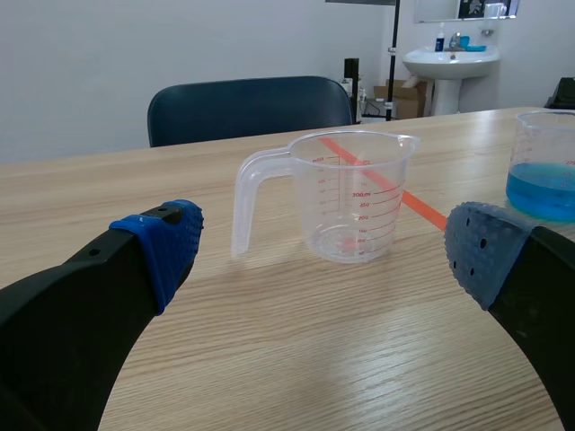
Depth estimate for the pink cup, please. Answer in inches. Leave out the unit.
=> no pink cup in this image
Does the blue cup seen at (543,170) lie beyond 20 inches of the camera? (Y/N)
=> N
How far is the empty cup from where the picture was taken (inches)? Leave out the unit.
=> 9.2
